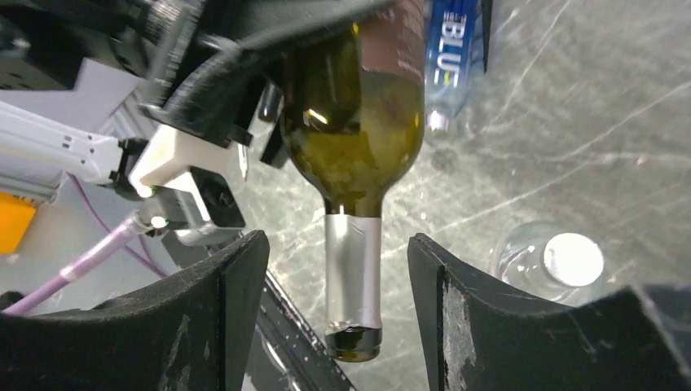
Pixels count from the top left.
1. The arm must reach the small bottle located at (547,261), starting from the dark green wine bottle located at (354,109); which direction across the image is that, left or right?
right
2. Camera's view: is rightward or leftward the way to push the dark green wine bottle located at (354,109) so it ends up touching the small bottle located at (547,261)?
rightward
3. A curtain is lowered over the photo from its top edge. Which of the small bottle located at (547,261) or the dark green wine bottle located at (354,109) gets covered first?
the dark green wine bottle
